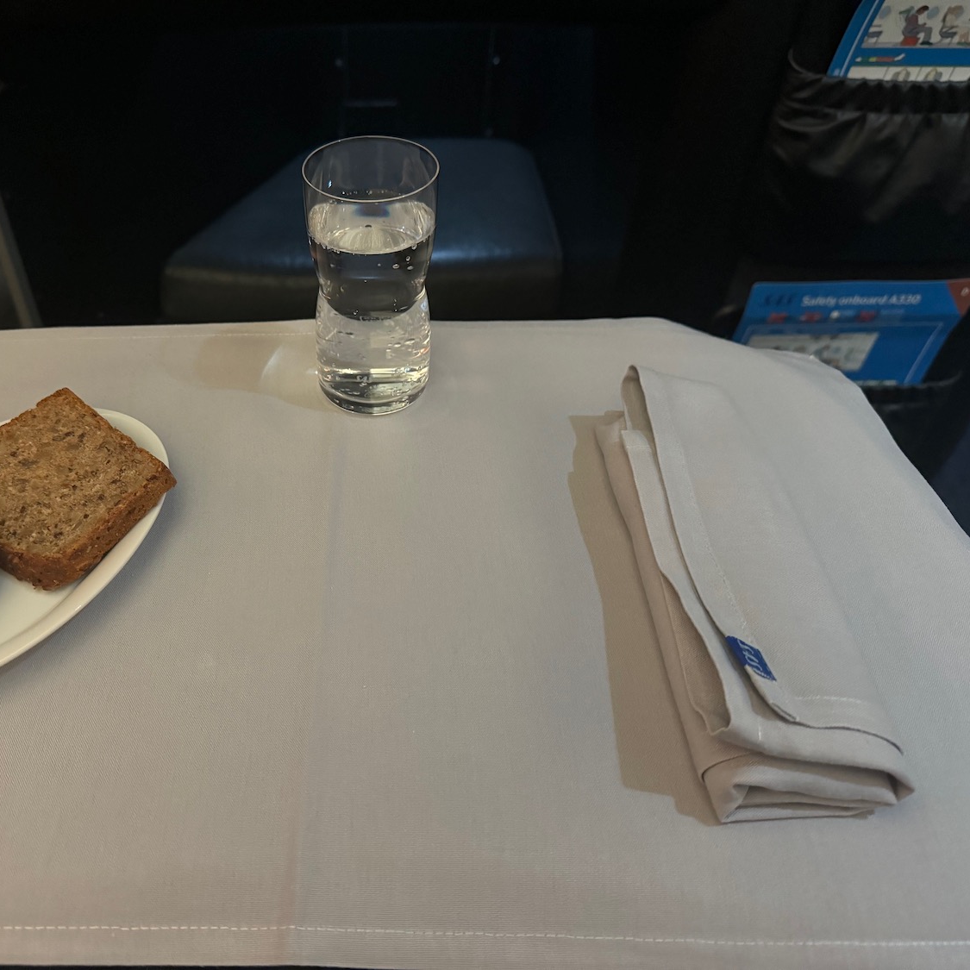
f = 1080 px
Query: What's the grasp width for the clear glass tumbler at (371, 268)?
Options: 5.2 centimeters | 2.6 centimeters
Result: 5.2 centimeters
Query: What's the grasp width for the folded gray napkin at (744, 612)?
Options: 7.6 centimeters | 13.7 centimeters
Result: 7.6 centimeters
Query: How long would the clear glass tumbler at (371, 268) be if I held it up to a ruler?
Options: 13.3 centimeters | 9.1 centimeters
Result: 13.3 centimeters
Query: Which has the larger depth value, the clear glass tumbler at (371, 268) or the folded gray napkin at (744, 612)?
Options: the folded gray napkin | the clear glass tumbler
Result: the clear glass tumbler
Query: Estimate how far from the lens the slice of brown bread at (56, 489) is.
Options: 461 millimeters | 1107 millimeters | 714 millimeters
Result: 461 millimeters
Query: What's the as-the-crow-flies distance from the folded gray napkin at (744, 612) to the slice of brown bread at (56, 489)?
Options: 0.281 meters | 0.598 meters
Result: 0.281 meters
